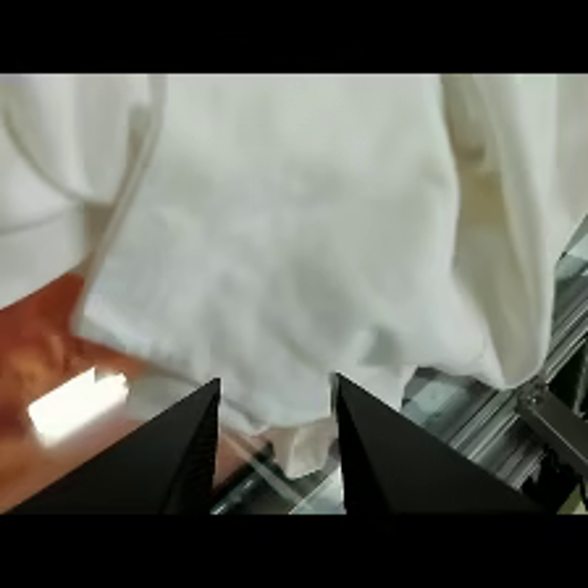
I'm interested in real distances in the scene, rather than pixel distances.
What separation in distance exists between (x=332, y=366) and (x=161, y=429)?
0.613ft

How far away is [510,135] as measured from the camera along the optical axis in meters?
0.324

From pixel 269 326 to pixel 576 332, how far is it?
404mm

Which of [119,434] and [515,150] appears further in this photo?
[515,150]

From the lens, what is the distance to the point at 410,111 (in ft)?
0.917

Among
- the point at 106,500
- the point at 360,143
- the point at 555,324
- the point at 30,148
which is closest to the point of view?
the point at 106,500

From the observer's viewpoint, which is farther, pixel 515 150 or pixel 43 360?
pixel 515 150

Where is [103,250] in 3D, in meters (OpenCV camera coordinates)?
(-0.055, -0.017, 0.202)

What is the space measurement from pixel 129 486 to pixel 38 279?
0.097 meters

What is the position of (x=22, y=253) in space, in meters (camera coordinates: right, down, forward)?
(-0.073, -0.015, 0.183)

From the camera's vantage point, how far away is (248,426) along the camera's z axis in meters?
0.291

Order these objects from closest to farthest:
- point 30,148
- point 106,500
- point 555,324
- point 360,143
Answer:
point 106,500 → point 30,148 → point 360,143 → point 555,324

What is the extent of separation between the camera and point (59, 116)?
17.6 cm

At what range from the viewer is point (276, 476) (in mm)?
329

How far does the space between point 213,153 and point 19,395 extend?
0.334 ft

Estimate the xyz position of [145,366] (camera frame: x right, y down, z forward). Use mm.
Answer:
(-47, 23, 232)

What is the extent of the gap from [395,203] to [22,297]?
177mm

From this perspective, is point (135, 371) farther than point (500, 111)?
No

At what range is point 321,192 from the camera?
263 mm

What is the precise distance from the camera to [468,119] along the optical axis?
1.031 feet

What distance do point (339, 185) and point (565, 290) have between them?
36.6cm

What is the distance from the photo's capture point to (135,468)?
4.71 inches

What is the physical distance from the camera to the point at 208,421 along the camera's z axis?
0.466 feet
